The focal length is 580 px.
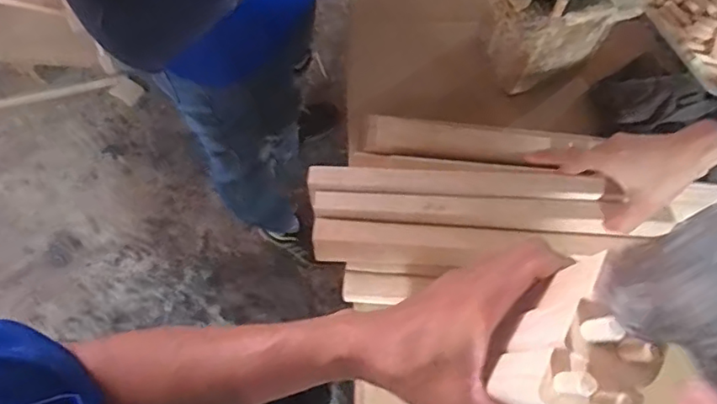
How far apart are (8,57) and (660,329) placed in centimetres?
168.6

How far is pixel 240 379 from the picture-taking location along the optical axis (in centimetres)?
39.3

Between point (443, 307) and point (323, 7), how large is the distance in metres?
1.51

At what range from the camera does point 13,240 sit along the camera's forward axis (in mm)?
1550

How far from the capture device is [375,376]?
0.37 metres

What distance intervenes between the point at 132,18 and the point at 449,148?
1.274 feet

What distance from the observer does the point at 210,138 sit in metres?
0.87

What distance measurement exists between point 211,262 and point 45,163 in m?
0.52

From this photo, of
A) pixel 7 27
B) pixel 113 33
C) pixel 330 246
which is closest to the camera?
pixel 113 33

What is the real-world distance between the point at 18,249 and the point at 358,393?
4.255 ft

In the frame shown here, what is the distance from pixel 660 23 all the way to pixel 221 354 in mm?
692

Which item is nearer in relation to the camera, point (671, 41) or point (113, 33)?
point (113, 33)

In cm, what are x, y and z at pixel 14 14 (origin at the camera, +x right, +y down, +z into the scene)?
(-77.1, -42.0, 129.1)

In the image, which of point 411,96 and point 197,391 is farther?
point 411,96

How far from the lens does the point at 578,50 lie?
69.1cm

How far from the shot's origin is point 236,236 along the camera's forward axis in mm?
1503

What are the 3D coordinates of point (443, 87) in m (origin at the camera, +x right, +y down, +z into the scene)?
(0.113, -0.153, 0.768)

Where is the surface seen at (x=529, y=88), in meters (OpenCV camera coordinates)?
(0.225, -0.149, 0.756)

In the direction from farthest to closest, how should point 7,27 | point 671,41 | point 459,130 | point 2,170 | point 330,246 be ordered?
point 2,170 → point 7,27 → point 671,41 → point 459,130 → point 330,246

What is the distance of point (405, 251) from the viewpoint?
60.9 centimetres

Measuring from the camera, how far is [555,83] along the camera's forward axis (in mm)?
754

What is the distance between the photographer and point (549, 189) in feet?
1.99

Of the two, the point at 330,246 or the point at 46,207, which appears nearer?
the point at 330,246
